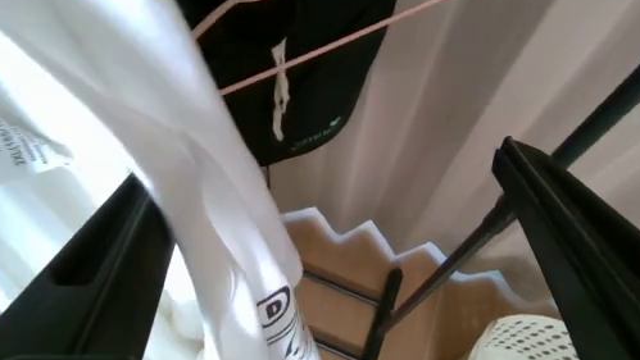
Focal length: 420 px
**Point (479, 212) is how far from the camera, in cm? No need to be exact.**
106 cm.

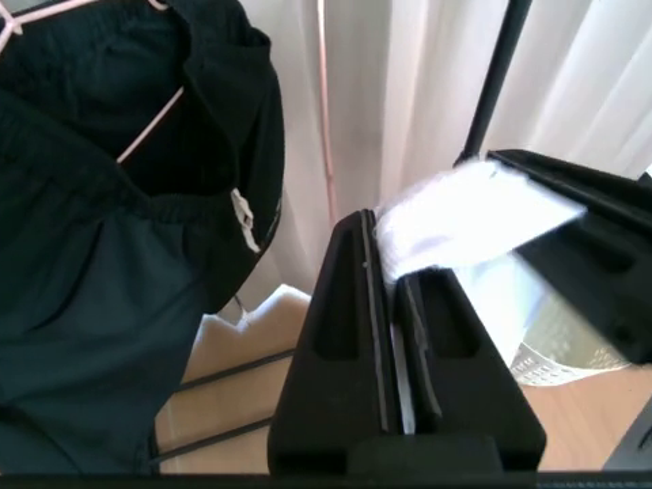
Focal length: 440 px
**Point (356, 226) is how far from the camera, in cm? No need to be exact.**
12 cm.

